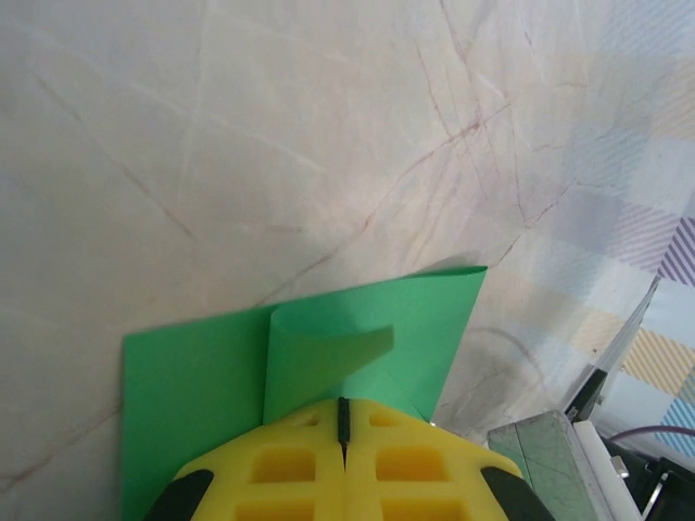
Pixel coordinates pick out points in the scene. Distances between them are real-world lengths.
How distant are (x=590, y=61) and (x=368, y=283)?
0.325ft

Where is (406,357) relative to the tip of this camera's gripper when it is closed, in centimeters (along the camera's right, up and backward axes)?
(1.6, 1.1, -1.5)

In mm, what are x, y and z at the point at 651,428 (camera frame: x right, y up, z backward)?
(471, -253, -642)

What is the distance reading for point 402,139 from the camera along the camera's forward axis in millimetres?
76

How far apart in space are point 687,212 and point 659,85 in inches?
17.52

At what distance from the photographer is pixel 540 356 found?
8.79 inches

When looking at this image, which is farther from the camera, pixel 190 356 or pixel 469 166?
pixel 469 166

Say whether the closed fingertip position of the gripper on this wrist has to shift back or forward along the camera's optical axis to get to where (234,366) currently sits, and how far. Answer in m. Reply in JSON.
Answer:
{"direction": "back", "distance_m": 0.025}

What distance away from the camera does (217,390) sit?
0.067 metres

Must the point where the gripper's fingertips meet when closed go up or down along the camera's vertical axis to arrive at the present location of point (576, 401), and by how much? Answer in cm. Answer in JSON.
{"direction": "down", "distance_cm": 9.7}

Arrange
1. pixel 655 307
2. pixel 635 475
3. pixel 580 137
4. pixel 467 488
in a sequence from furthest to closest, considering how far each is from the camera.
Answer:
pixel 655 307 → pixel 635 475 → pixel 580 137 → pixel 467 488

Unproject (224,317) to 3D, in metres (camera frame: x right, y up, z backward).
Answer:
(-0.017, -0.008, -0.063)

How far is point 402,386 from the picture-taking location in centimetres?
11.2

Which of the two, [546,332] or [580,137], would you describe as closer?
[580,137]

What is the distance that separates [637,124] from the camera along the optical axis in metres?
0.187

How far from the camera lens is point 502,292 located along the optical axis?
0.473ft

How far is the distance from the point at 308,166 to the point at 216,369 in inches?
1.33

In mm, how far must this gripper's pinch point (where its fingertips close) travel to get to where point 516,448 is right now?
57

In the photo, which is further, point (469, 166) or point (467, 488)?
point (469, 166)

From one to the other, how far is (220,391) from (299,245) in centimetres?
2.6

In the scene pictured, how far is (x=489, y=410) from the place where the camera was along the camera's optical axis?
0.630 ft

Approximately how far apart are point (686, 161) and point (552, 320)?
0.234 meters

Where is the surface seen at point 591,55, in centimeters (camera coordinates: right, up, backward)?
(7.2, 6.0, -12.2)

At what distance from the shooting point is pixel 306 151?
0.203 feet

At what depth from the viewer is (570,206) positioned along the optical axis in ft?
0.530

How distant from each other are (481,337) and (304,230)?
100 mm

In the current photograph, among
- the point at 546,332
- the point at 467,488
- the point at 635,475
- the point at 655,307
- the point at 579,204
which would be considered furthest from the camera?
the point at 655,307
